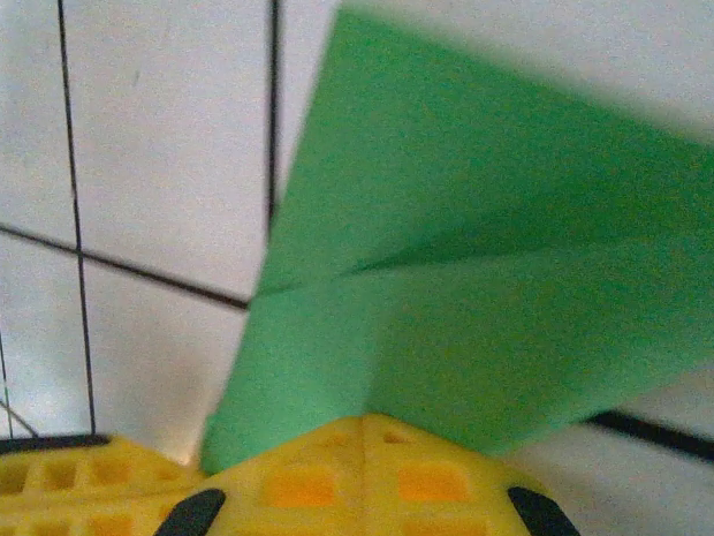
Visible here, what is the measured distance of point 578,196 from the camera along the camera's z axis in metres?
0.064

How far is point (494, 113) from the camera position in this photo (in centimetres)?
6.8

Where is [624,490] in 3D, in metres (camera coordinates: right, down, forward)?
(0.041, 0.034, 0.068)

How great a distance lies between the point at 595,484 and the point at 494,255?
0.129 feet

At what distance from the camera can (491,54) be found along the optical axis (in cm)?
7.1

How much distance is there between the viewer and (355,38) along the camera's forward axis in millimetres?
79

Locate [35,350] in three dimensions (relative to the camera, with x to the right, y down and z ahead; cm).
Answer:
(-14.8, 3.8, 20.5)

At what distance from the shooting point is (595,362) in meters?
0.065

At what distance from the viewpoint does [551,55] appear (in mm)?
66

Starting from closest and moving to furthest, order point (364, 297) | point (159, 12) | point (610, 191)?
point (610, 191) < point (364, 297) < point (159, 12)

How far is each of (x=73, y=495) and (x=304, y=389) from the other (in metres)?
0.069

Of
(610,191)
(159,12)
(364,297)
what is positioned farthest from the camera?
(159,12)

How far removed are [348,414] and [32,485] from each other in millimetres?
87

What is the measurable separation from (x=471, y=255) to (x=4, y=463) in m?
0.130

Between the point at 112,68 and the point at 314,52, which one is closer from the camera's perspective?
the point at 314,52

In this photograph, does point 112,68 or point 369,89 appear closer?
point 369,89

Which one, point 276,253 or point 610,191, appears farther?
point 276,253

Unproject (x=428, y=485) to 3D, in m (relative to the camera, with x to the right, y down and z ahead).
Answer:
(0.011, 0.034, 0.071)

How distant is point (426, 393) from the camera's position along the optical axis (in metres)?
0.081

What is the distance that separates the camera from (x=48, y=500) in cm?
11.0

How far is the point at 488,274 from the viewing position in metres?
0.071

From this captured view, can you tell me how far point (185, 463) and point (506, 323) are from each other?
0.117 metres

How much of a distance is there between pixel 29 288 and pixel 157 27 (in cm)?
14.3
